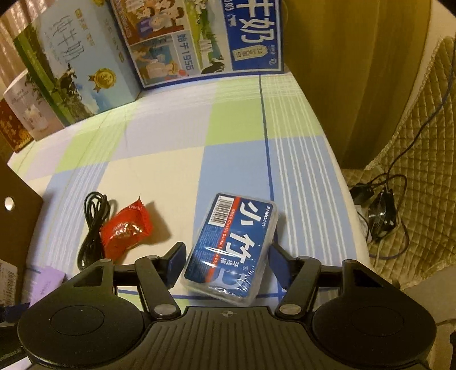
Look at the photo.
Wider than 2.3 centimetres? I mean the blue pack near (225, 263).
yes
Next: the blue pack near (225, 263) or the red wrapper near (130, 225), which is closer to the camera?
the blue pack
